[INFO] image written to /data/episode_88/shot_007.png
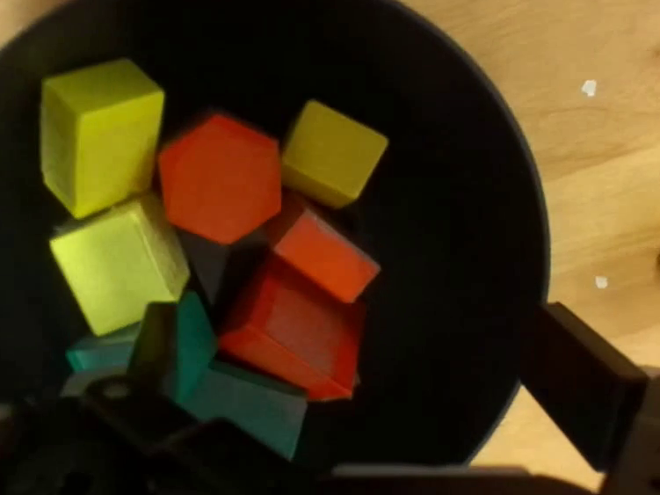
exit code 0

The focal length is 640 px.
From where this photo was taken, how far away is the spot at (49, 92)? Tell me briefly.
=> Depth: 162 mm.
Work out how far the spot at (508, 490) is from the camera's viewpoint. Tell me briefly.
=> Estimated at 96 mm.
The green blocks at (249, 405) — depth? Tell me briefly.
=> Roughly 201 mm from the viewpoint.
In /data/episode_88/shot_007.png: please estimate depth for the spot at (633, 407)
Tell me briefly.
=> Estimated at 129 mm.
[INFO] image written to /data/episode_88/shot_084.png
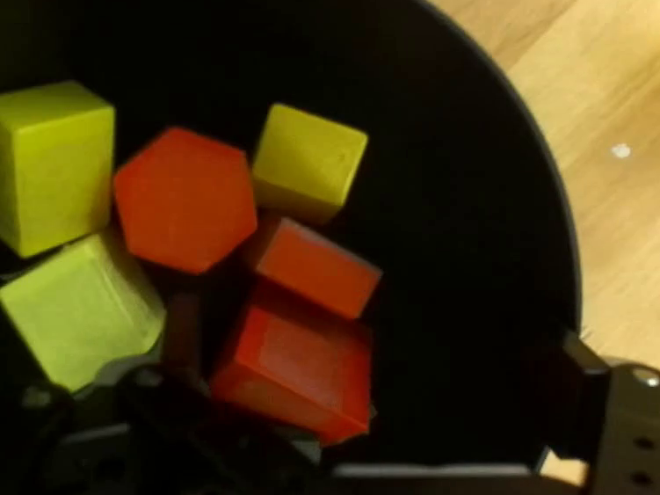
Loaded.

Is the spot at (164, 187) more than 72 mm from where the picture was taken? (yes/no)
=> yes
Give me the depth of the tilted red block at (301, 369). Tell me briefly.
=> I'd say 168 mm.
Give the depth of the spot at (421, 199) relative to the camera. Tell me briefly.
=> About 185 mm.
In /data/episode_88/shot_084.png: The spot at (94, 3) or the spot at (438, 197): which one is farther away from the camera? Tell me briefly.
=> The spot at (438, 197) is deeper.
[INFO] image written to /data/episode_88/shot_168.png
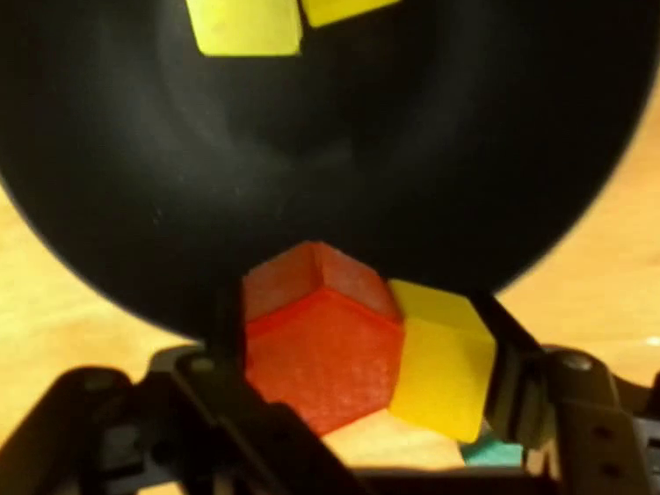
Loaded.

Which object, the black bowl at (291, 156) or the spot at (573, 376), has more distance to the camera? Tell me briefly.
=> the black bowl at (291, 156)
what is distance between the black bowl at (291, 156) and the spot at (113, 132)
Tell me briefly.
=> The distance is about 63 mm.
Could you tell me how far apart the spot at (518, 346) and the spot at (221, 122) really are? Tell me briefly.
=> approx 133 mm
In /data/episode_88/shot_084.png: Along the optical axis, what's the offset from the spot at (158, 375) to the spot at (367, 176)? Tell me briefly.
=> by 76 mm
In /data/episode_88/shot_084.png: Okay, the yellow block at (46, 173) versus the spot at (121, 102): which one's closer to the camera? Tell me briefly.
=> The yellow block at (46, 173), I think.
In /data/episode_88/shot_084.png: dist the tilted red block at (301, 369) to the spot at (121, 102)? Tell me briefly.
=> It comes to 85 mm.
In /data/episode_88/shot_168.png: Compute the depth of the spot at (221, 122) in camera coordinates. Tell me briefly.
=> Approximately 227 mm.
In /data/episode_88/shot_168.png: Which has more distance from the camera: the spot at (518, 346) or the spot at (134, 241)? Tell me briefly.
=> I'd go with the spot at (134, 241).
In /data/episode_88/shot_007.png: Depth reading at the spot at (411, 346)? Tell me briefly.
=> It's about 221 mm away.
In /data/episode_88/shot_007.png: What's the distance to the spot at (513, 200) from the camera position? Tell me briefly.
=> About 186 mm.
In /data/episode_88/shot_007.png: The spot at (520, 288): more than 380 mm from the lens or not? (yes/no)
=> no
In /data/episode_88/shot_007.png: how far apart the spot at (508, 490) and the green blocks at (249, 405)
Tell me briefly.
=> About 118 mm.
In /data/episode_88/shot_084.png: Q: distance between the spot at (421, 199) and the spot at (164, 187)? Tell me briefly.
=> Just about 71 mm.
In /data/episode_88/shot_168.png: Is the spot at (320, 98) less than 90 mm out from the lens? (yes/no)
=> no
